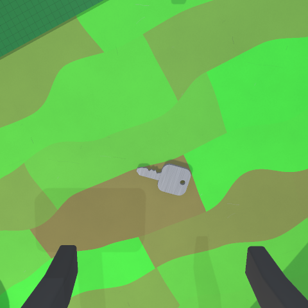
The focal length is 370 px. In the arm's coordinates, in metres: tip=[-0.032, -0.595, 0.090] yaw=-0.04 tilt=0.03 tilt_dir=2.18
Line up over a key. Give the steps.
Key: at (169, 178)
Going straight down, the gripper lands at: (156, 178)
Offset right in the image ≈ 0.010 m
Offset up in the image ≈ 0.000 m
Image right, in the arm's axes = (cos(yaw), sin(yaw)) = (cos(-0.04), sin(-0.04)) = (0.999, -0.040)
Image up, in the arm's axes = (-sin(yaw), cos(yaw)) = (0.040, 0.999)
Move = offset right · image right + offset up · image up = 0.010 · (0.999, -0.040) + 0.000 · (0.040, 0.999) = (0.010, 0.000) m
New position = tip + move = (-0.032, -0.595) + (0.010, 0.000) = (-0.022, -0.595) m
Length of the move = √(0.010² + 0.000²) = 0.010 m
Lined up before moving (within 0.02 m)? 0.010 < 0.02, so yes
